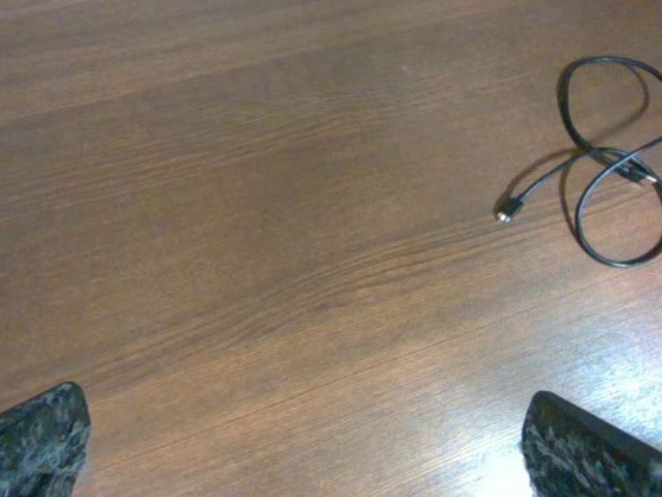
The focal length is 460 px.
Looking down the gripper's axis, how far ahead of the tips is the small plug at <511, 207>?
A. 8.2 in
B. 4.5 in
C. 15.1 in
C. 15.1 in
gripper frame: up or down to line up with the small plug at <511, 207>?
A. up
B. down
B. down
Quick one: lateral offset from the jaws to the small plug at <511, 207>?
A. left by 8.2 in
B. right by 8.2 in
B. right by 8.2 in
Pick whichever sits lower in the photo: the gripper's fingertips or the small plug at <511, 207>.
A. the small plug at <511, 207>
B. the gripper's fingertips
B. the gripper's fingertips
